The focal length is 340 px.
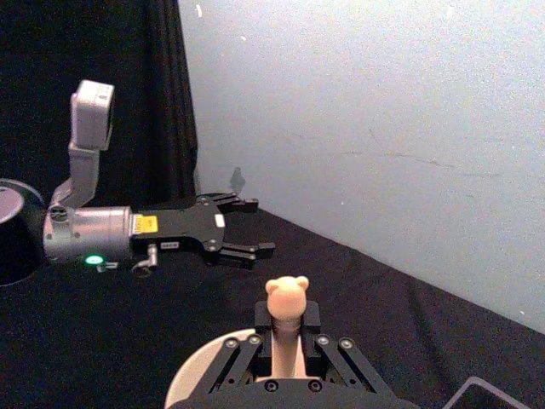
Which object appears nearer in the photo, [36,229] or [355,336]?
[36,229]

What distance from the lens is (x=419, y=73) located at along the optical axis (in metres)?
0.44

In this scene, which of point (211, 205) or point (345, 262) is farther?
point (345, 262)

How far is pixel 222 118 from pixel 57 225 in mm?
592

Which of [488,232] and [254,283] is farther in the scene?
[254,283]

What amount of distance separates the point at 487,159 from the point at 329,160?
255mm

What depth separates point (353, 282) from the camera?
0.49m

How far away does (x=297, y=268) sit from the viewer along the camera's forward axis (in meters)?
0.54

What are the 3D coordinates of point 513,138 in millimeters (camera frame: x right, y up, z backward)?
(277, 75, -378)

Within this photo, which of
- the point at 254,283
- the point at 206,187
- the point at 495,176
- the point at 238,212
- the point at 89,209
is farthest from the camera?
the point at 206,187

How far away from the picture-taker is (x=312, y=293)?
1.541ft

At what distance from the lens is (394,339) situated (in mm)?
383

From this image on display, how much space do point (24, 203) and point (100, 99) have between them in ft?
0.47

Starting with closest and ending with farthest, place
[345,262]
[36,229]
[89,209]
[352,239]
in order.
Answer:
[36,229] < [89,209] < [345,262] < [352,239]

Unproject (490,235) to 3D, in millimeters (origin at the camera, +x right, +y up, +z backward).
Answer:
(278, -39, -419)

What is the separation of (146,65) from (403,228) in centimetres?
78.3

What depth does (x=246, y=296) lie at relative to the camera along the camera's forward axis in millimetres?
467

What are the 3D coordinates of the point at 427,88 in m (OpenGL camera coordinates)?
(0.207, 0.154, -0.441)

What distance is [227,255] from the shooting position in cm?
34.5

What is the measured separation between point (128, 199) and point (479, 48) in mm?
894

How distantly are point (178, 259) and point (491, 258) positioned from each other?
1.509ft

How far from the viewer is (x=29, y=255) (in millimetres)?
311

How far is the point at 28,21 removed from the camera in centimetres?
73.5
